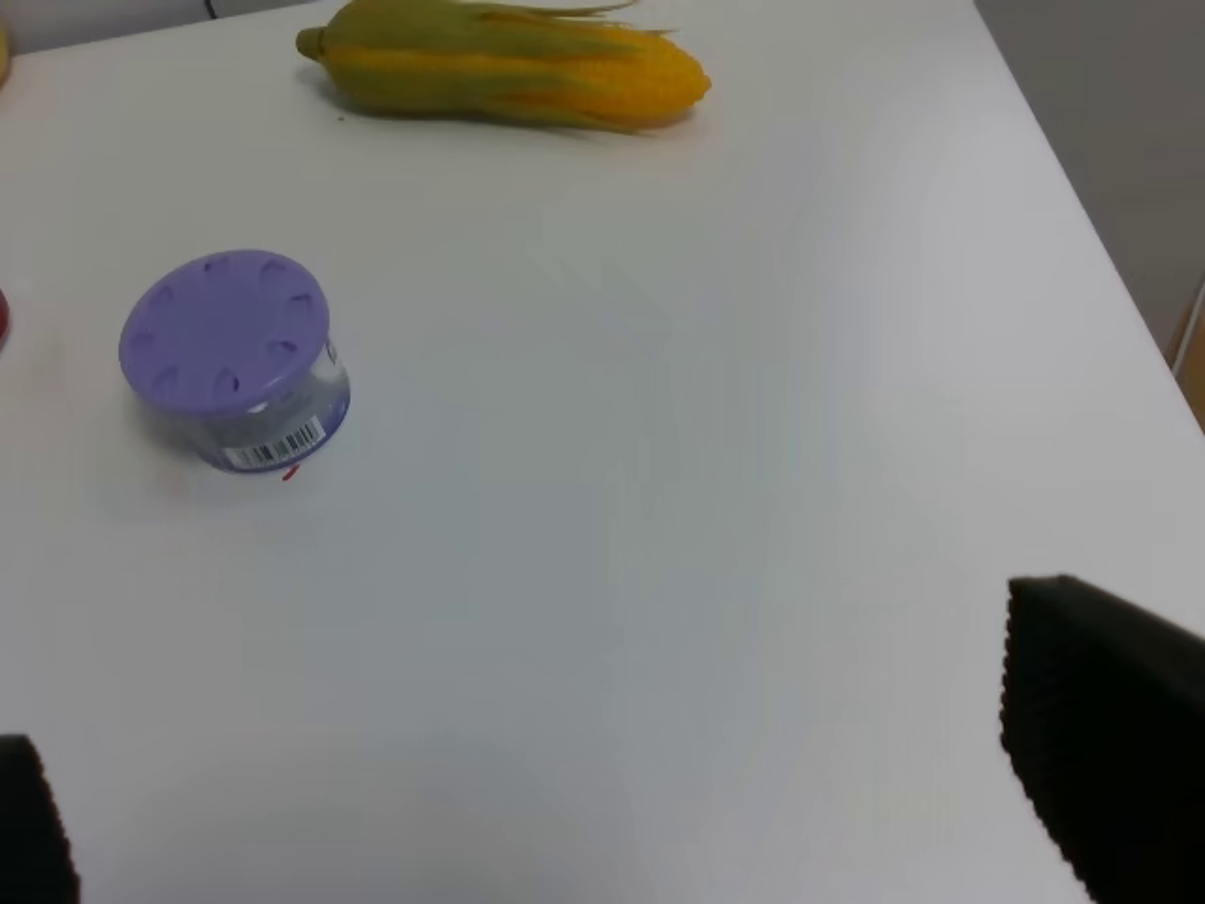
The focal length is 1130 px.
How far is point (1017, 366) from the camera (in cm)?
44.3
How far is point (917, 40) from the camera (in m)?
0.565
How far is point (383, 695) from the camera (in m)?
0.385
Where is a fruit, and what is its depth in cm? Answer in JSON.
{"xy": [411, 57], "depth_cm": 54.1}
